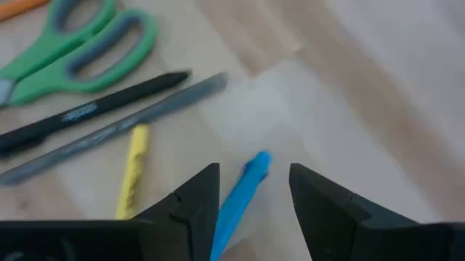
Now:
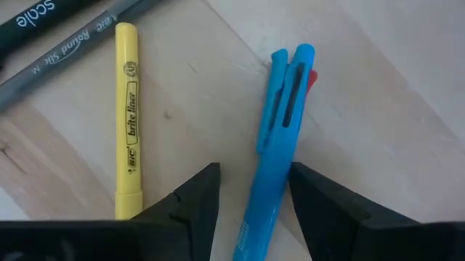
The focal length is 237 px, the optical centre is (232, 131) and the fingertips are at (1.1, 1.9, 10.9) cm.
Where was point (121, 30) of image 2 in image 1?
[139, 129]
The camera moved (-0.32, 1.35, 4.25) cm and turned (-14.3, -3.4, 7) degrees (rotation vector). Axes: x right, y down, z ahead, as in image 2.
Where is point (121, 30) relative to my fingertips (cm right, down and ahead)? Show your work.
Same point in image 1: (139, 129)
Lens distortion: small
Without the rotation = (139, 129) rotated by (14.3, 3.4, -7) degrees = (149, 80)
Disparity in y = 80 - 30 = 50 px
Pixels from centre = 80 - 131 = -51 px
Depth = (focal length * move down - pixels from centre * move ahead) / disparity = (237 * 1.35 - (-51) * 4.25) / 50 = (319.95 - (-216.75)) / 50 = 536.7 / 50 = 10.7 cm
Right of the camera = (x - centre x) * depth / focal length = (121 - 232) * 10.7 / 237 = -5.0 cm
Down from the camera = (y - centre y) * depth / focal length = (30 - 131) * 10.7 / 237 = -4.6 cm
From the fingertips = (right, down, depth) - fingertips = (-5.0, -4.6, 10.7) - (1.1, 1.9, 10.9) = (-6.1, -6.5, -0.2) cm
Would the fingertips close on that exact spot? no
